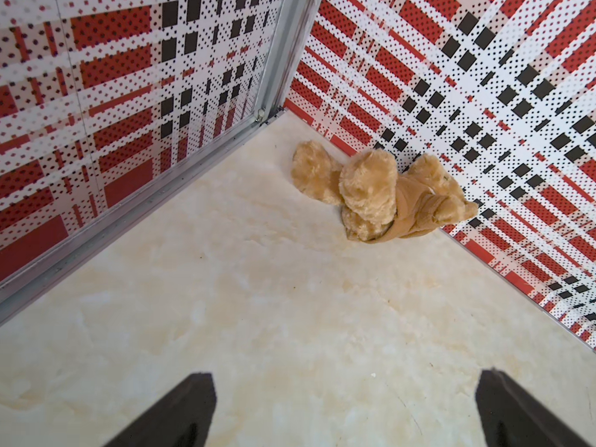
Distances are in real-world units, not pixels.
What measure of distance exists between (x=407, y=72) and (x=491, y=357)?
0.461 meters

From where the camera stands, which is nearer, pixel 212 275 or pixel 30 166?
pixel 30 166

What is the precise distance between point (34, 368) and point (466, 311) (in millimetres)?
539

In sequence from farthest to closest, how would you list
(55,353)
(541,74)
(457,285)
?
(457,285) > (541,74) > (55,353)

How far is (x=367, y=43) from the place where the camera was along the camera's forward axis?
458mm

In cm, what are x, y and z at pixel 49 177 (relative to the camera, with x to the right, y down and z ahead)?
(-22.1, -3.9, 30.1)

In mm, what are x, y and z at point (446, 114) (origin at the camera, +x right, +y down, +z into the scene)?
(257, -175, 459)

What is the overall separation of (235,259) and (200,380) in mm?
275

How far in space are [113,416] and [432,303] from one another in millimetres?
414

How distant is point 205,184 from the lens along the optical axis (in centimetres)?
41.3

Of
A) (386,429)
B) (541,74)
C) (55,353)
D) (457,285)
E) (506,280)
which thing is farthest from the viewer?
(506,280)

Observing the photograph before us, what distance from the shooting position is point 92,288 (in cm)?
31.1

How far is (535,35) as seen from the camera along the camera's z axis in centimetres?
34.0

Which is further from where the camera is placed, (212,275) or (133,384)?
(212,275)

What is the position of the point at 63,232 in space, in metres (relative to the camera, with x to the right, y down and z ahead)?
(-0.252, 0.009, 0.362)

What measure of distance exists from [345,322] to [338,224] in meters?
0.147

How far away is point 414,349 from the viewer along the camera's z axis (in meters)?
0.388

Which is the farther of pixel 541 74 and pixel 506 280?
pixel 506 280

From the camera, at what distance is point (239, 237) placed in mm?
389

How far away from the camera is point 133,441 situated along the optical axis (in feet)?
0.237

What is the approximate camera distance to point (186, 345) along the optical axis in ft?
1.009

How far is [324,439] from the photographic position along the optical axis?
0.979 feet

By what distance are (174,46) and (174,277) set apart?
229 mm
